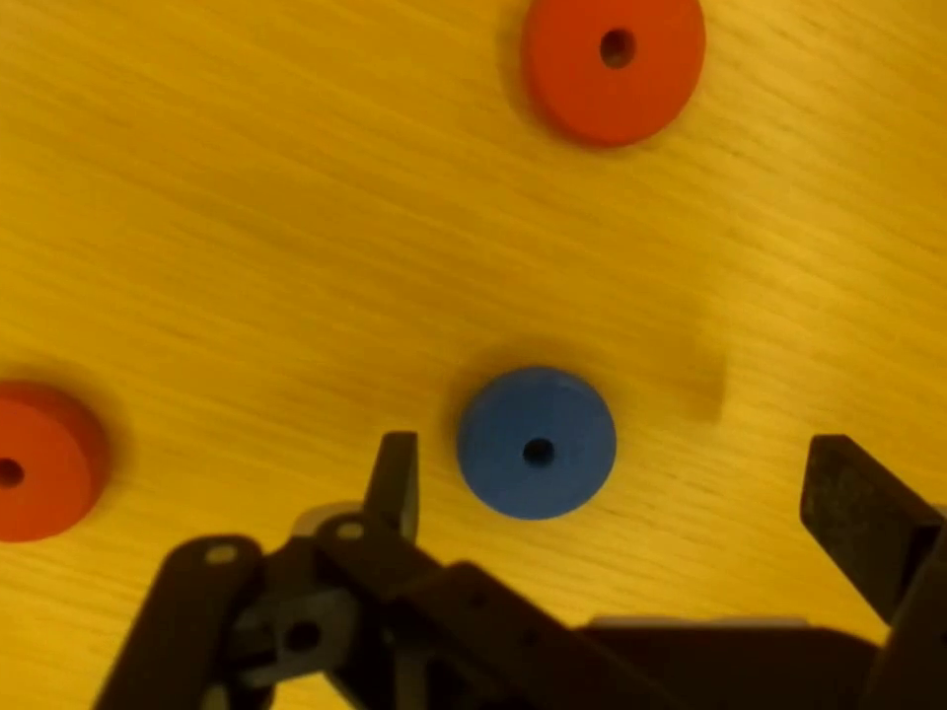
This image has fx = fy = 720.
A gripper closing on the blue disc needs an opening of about 38 millimeters.
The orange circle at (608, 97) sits 144 millimeters from the camera.
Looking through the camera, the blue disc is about 168 millimeters away.
